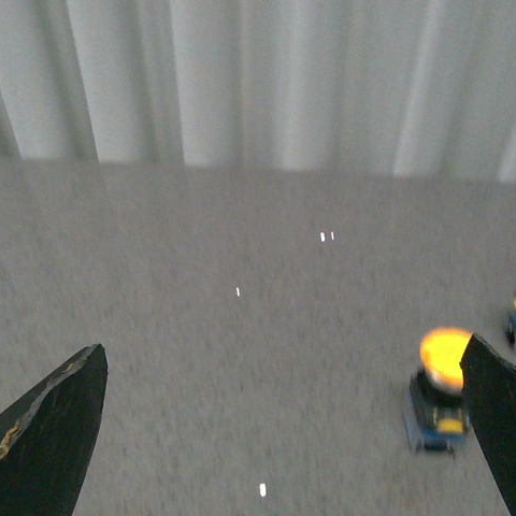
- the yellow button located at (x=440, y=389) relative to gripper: right 11cm / down 11cm / forward 10cm
